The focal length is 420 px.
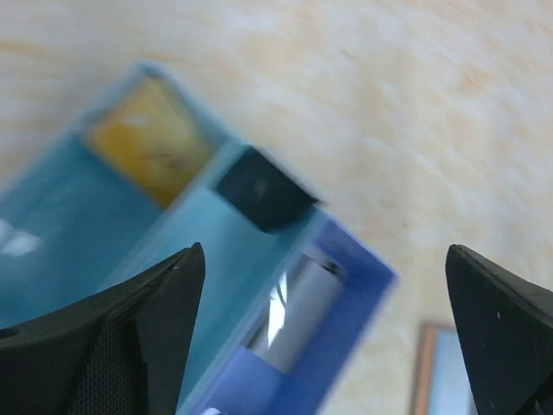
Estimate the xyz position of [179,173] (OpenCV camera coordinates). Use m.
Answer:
(-0.067, -0.024, 0.304)

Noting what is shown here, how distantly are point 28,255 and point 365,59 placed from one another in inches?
12.47

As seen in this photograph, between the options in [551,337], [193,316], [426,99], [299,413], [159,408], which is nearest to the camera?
[551,337]

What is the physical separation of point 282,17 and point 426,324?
12.25 inches

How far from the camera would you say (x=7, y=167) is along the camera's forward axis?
296mm

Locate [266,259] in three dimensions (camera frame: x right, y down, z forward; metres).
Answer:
(-0.006, 0.038, 0.312)

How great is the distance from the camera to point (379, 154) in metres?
0.39

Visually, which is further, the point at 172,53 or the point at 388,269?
the point at 172,53

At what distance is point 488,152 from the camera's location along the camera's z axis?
17.05 inches

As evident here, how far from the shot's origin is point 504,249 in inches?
16.83

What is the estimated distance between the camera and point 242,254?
335mm

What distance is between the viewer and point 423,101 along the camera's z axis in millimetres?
412

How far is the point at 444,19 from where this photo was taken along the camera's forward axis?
1.416 ft

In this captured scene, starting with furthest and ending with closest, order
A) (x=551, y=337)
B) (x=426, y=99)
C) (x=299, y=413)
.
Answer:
(x=426, y=99), (x=299, y=413), (x=551, y=337)

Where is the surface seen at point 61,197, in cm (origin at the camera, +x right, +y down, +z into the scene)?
(-14.3, -0.7, 30.0)

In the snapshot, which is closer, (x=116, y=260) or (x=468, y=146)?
(x=116, y=260)

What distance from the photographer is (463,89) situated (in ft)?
1.41

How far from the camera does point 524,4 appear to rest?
0.48m

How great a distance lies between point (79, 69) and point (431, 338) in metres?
0.37

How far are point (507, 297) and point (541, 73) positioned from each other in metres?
0.50

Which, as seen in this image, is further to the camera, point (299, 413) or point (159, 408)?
point (299, 413)

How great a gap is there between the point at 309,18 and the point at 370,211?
184mm

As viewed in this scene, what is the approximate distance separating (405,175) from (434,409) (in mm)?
220
